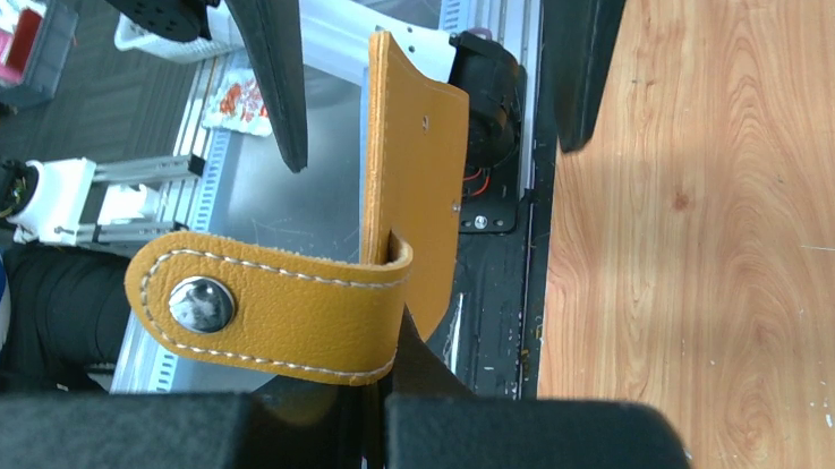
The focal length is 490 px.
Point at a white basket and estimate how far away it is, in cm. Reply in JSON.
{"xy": [182, 53], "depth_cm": 81.5}
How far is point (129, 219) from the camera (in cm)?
79.9
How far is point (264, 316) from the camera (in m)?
0.075
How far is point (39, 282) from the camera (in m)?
0.851
